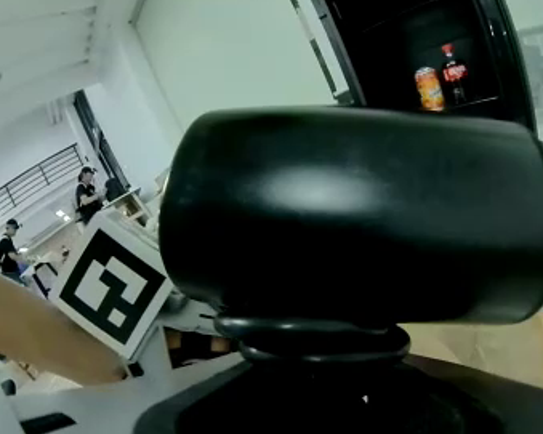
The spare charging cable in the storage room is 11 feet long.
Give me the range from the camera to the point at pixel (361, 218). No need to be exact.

0.06 m

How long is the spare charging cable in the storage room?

The spare charging cable is 11 feet long.

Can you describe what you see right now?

A large, shiny black rounded object fills the middle of my view, with a black-and-white square marker on the left, people in the background, and an orange can and a dark bottle with a red cap on a dark shelf at the upper right.

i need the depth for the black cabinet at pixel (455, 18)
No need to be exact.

0.40 m

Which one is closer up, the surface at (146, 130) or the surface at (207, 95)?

the surface at (207, 95)

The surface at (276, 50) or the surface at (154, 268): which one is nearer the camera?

the surface at (154, 268)

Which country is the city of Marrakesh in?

Marrakesh is in Morocco.

